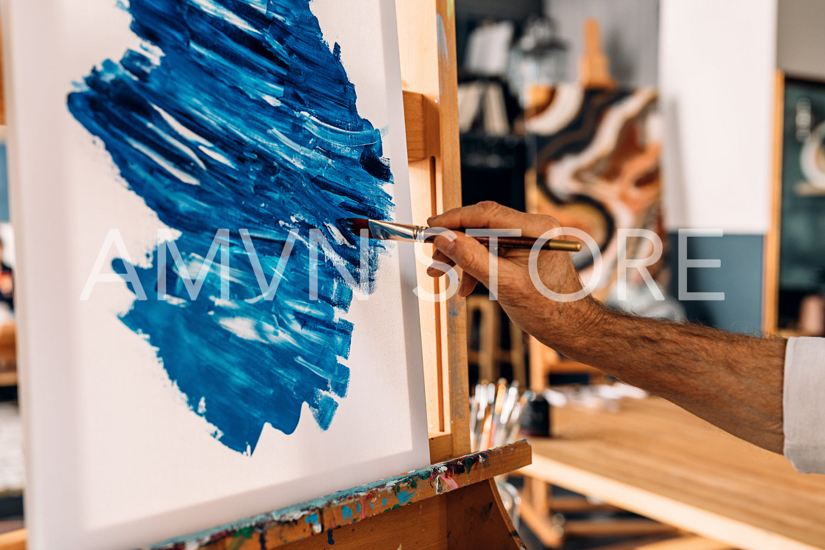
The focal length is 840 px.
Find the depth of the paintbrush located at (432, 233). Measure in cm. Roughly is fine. The paintbrush located at (432, 233) appears at a camera distance of 66 cm.
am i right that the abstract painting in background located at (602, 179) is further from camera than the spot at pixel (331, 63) yes
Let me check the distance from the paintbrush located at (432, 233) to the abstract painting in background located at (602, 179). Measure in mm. The straight-line distance between the paintbrush located at (432, 233) and the abstract painting in background located at (602, 179) is 1439 mm.
